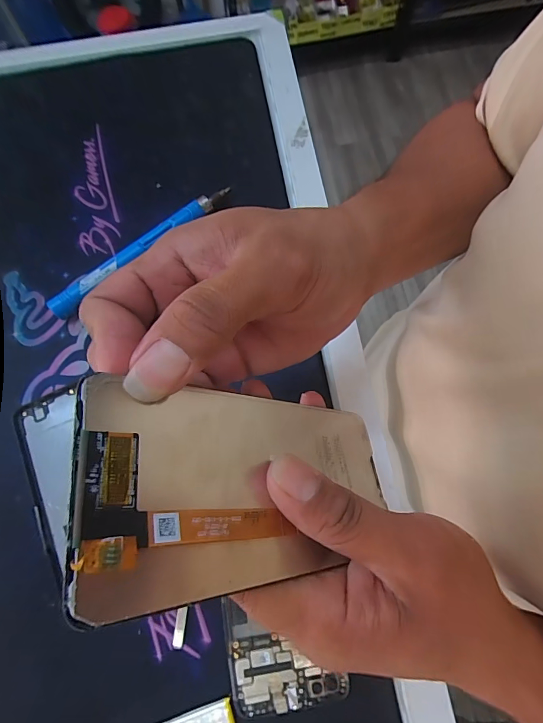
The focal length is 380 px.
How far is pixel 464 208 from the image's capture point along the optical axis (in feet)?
0.86

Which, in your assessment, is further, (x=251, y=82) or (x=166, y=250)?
(x=251, y=82)

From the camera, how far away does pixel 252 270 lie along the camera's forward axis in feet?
0.42

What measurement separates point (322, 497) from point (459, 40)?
260.4 centimetres

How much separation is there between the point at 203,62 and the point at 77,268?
26.5 centimetres

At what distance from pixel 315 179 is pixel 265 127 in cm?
8.4

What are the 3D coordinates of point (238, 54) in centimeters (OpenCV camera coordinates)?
(-3.5, -33.2, 41.3)

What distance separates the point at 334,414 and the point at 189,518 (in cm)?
10.2

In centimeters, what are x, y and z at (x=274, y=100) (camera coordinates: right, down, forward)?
(0.3, -27.2, 39.7)

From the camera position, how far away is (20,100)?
399 millimetres

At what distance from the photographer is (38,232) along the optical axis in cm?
34.7

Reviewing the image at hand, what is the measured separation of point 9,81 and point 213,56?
8.65 inches

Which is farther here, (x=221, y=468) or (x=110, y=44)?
(x=110, y=44)

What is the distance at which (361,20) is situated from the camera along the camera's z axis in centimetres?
173.2

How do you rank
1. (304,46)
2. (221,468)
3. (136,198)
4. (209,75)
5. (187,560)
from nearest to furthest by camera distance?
(187,560) → (221,468) → (136,198) → (209,75) → (304,46)

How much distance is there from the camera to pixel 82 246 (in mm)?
342

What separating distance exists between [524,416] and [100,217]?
36.0 cm

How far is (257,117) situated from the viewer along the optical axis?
1.278 feet

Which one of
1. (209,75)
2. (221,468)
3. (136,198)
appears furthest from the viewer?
(209,75)

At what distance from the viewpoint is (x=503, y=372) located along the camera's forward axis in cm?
18.8

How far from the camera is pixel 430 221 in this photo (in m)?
0.24

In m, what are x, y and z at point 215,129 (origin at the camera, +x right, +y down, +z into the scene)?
(-0.056, -0.233, 0.384)

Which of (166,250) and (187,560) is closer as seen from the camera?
(187,560)
